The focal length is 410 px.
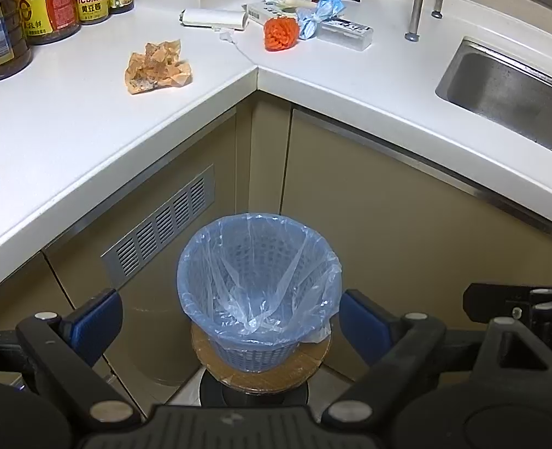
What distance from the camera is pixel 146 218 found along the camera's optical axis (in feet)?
1.73

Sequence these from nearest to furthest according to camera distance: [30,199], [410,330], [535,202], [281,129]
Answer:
[410,330], [30,199], [535,202], [281,129]

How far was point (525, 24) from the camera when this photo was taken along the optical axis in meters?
0.74

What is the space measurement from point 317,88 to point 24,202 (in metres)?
0.39

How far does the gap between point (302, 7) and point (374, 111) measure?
30.0 centimetres

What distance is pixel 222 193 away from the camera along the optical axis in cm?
68.4

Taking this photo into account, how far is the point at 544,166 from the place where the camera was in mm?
446

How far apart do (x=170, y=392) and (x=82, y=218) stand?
68.6 centimetres

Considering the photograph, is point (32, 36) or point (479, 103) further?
point (479, 103)

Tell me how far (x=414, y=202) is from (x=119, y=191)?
1.308ft

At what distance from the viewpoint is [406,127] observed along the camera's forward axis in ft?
1.58

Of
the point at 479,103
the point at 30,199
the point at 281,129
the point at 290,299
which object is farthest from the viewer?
the point at 479,103

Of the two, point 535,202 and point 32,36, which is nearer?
point 535,202

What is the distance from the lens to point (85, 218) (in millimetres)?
411

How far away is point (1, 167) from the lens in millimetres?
376

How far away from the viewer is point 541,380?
0.07m

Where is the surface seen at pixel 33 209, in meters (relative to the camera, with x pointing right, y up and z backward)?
(-0.230, 0.012, -0.339)

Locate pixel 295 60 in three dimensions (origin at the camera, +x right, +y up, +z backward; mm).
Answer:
(32, 240, -569)

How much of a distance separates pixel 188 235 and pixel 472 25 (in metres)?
0.80

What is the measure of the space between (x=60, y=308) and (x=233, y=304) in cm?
35.8

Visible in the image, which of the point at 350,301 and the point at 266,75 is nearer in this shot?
the point at 350,301

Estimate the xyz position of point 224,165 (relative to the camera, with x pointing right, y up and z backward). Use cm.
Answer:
(-8.2, 9.4, -64.6)

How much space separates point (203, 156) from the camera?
0.58 meters
